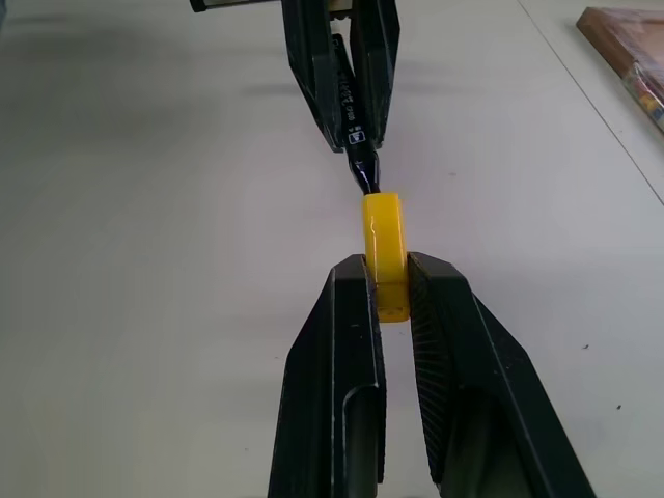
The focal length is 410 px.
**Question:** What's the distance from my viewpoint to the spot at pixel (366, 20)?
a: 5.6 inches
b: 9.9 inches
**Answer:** a

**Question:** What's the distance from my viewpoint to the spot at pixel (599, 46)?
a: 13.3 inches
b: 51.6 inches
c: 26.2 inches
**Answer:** a

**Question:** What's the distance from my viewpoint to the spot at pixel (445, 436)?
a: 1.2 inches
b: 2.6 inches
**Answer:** b

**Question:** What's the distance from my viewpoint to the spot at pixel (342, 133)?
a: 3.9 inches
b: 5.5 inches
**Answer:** b

